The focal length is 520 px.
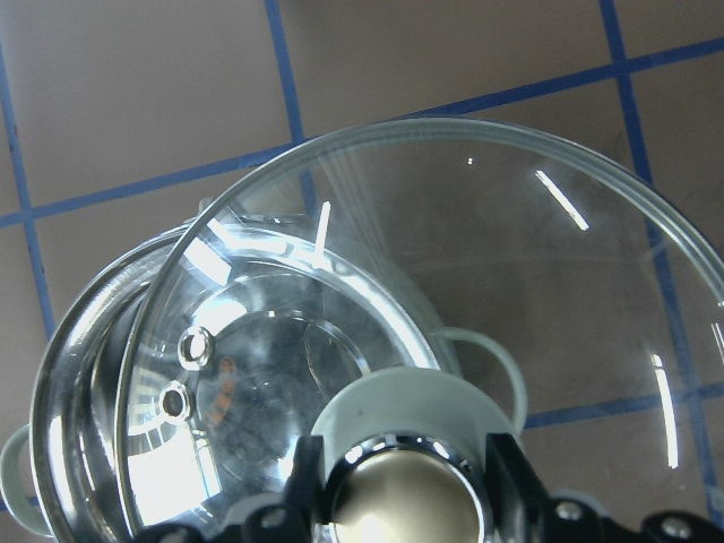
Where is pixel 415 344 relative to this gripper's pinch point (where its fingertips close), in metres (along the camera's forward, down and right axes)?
(0.110, -0.021, 0.013)

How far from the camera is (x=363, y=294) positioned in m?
0.264

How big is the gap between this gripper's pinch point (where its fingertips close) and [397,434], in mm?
26

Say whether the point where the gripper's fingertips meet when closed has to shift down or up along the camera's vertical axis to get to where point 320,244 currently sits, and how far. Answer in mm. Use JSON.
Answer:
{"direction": "up", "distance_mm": 71}

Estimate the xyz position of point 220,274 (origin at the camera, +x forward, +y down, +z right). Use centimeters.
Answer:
(22.8, 0.3, -6.5)

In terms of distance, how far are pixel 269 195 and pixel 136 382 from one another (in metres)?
0.098

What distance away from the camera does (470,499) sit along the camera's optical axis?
13.3cm

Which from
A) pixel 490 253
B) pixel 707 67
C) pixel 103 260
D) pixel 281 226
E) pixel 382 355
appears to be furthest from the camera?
pixel 103 260

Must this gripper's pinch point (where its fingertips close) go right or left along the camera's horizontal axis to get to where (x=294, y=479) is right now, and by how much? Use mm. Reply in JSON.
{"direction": "left", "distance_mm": 29}

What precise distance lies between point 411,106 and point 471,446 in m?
0.302

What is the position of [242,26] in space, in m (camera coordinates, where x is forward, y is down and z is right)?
(0.413, -0.191, -0.100)

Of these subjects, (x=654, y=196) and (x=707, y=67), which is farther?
(x=707, y=67)

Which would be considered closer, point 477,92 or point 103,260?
point 477,92

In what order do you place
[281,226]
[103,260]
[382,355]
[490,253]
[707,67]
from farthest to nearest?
[103,260] → [707,67] → [490,253] → [382,355] → [281,226]

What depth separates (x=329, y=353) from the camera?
0.896ft

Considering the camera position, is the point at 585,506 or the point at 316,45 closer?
the point at 585,506

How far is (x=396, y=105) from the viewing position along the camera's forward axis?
1.302 feet

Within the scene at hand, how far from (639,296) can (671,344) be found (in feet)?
0.132

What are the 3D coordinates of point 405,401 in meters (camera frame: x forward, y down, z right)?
(0.154, 0.039, 0.011)

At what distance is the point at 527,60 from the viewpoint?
1.255 ft

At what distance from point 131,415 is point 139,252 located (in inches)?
5.16

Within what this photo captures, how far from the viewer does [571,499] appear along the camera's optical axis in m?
0.114

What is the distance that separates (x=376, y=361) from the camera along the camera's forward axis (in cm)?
27.8

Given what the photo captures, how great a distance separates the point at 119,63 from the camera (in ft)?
1.406

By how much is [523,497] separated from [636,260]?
0.891 ft

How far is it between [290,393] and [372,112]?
23.3 centimetres

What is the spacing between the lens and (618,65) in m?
0.374
